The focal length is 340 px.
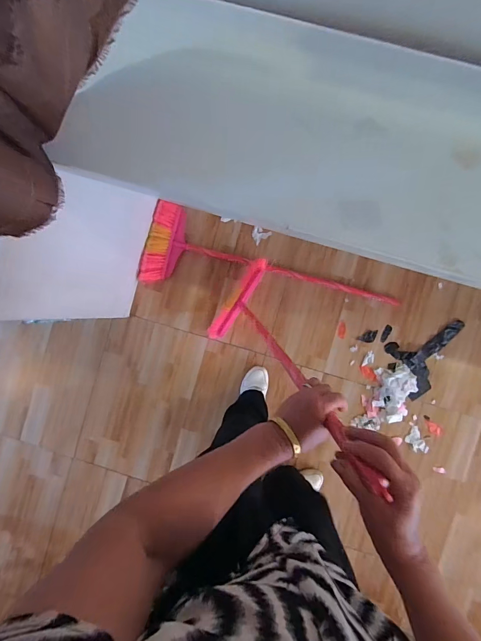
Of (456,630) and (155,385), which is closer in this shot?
(456,630)

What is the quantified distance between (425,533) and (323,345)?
0.77 metres

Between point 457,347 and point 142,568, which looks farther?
point 457,347

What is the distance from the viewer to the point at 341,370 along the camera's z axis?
1.20 meters

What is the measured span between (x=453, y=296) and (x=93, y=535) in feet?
4.19

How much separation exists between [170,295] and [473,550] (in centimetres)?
143.8

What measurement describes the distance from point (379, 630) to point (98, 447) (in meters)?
1.15

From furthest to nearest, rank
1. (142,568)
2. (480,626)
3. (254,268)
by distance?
(480,626) > (254,268) > (142,568)

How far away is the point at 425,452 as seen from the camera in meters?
1.19

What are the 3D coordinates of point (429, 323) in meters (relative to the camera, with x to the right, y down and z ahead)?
(0.665, 0.012, 1.193)

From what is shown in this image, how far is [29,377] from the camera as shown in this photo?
4.067 ft

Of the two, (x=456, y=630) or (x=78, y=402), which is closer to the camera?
(x=456, y=630)

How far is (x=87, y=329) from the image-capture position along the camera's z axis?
1238 millimetres

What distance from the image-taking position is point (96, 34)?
1.609 ft

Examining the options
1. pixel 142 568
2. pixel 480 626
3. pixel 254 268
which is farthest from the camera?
pixel 480 626

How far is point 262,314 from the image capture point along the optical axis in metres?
1.20

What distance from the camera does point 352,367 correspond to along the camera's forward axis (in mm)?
1199

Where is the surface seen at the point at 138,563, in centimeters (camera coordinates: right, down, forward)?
(-9.8, 23.2, 32.2)

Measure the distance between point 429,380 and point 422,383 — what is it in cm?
2.7

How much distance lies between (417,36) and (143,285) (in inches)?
39.70

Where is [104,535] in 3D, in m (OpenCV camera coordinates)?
(-0.132, 0.208, 0.327)

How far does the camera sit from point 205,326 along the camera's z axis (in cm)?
121.8

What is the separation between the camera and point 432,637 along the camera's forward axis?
338 mm
